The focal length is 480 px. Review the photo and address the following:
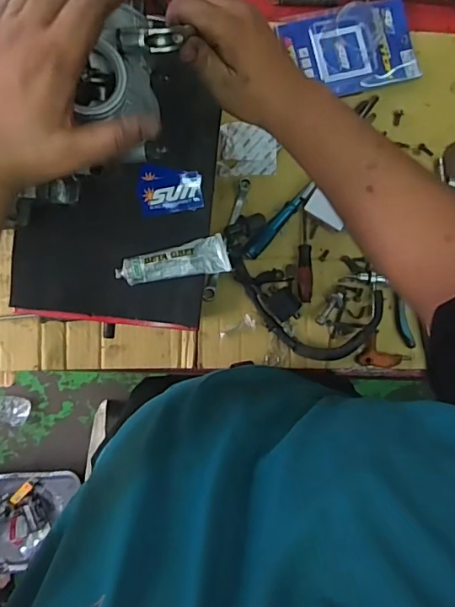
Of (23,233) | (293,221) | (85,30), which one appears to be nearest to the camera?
(85,30)

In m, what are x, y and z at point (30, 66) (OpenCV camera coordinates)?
(-0.116, -0.140, 0.281)

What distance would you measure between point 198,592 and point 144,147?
33.1 centimetres

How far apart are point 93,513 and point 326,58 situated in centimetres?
69.4

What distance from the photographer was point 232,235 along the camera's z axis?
0.72 m

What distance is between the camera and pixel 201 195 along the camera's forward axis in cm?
57.2

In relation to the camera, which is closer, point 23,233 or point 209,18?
point 209,18

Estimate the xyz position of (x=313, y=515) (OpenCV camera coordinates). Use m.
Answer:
(0.042, 0.105, 0.237)

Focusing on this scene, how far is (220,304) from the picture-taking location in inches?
29.13

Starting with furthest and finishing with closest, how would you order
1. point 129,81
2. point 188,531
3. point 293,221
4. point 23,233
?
1. point 293,221
2. point 23,233
3. point 129,81
4. point 188,531

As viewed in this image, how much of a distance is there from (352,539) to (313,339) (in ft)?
1.79

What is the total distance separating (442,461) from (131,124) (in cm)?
26.3

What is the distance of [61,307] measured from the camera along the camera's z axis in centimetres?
57.0

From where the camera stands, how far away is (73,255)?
1.856 feet

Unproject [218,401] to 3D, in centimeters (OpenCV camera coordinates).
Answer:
(-0.7, 7.8, 38.2)

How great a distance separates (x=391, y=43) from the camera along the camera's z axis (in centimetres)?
73.6

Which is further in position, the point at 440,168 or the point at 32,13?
the point at 440,168

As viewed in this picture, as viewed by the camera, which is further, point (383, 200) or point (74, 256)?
point (74, 256)

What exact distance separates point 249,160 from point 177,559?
0.60 m

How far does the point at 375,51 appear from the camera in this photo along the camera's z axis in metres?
0.72

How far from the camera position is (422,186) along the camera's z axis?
0.39 m

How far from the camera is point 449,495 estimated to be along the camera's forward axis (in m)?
0.23

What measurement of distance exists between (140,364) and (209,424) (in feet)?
1.32
